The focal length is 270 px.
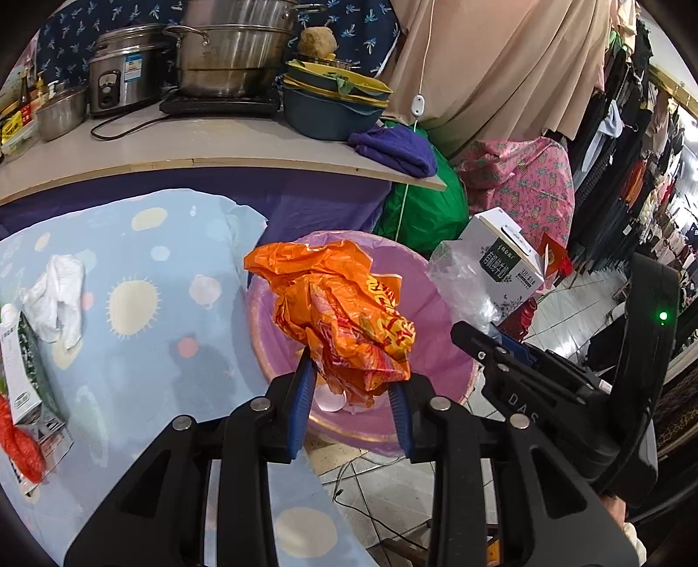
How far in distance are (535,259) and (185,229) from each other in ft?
2.638

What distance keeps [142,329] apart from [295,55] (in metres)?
0.746

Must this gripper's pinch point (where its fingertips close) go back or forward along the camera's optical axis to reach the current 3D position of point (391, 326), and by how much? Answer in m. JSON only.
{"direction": "back", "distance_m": 0.030}

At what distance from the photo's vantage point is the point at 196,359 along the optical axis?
0.201 meters

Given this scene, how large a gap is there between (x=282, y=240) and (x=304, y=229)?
0.060 meters

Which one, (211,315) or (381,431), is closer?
(381,431)

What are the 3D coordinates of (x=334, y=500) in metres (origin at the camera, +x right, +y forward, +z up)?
(-0.049, 0.681, -0.728)

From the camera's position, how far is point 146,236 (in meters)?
0.252

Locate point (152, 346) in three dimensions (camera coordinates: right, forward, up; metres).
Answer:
(-0.177, 0.188, -0.057)

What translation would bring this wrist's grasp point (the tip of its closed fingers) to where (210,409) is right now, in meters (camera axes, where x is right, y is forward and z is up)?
(-0.113, 0.049, -0.068)

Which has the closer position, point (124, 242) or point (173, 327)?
point (173, 327)

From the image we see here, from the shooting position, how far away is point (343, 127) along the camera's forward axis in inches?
18.51

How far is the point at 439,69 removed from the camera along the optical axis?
62.2 centimetres

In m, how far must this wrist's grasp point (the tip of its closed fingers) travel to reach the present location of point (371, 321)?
0.038

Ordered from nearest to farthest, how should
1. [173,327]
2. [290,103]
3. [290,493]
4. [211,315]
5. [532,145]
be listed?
[290,493]
[173,327]
[211,315]
[290,103]
[532,145]

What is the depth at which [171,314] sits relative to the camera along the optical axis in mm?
214

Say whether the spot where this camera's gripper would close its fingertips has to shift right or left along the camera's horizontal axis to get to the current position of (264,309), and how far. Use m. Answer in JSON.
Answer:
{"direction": "left", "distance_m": 0.076}

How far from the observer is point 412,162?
1.539ft

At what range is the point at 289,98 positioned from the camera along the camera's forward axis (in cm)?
43.9

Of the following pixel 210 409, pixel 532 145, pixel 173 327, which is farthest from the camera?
pixel 532 145

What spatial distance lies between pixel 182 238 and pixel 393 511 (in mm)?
1025

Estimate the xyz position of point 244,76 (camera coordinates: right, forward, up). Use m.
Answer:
(-0.231, 0.429, 0.457)

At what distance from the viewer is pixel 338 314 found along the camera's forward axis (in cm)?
9.9

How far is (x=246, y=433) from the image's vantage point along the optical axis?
2.42 inches

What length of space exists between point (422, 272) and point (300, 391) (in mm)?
286

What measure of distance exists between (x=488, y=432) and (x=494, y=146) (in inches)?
37.49
